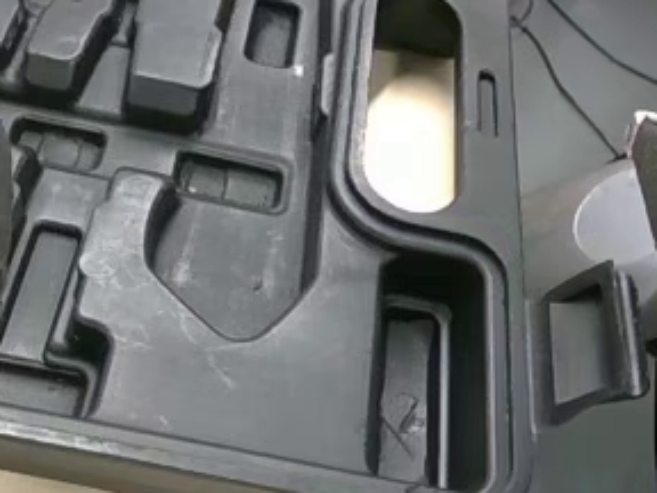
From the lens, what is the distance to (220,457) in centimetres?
17.9

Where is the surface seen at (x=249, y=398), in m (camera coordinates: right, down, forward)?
(-0.017, 0.032, 0.194)

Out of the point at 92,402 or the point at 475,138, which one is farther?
the point at 475,138

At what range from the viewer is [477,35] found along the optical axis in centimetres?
27.0

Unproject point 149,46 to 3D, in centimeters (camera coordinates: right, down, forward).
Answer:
(-5.0, -5.6, 24.7)

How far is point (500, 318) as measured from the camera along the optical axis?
0.215 meters

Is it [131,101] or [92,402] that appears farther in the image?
[131,101]

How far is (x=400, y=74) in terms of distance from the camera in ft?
0.918

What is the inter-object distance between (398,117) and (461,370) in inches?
3.26

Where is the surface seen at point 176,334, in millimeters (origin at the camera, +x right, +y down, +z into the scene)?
(-34, 19, 199)

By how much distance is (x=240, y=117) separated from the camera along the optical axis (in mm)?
255

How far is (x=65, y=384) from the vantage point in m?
0.203

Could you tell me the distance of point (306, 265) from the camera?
0.226 m

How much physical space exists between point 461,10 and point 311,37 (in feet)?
0.153

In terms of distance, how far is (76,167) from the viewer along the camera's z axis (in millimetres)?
235

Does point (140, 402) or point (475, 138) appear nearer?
point (140, 402)

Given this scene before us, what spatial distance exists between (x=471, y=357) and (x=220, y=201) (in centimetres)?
7.6

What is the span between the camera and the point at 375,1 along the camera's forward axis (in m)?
0.269

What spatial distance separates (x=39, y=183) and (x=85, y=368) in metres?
0.054

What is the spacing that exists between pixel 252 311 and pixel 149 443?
0.168ft

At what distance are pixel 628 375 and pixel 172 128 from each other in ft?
0.437
